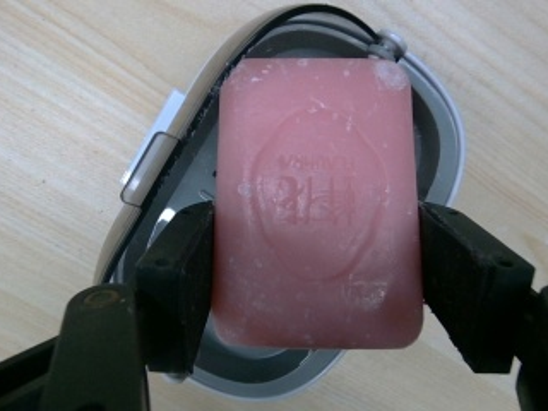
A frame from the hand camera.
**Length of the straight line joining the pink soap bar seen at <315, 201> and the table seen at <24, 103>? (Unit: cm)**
~13.9 cm

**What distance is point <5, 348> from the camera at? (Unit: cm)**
~18.0 cm

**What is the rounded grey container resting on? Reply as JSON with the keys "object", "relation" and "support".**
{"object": "rounded grey container", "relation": "on", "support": "light wood-grain surface"}

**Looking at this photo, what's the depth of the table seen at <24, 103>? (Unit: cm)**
~15.7 cm

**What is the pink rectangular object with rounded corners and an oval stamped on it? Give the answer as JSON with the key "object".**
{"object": "bar of soap"}

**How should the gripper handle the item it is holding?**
Grip it gently but firmly by its sides, since it could slip or get dented.

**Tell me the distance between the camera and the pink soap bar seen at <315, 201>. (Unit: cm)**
~8.8 cm

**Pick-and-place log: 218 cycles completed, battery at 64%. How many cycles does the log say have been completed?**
218 cycles

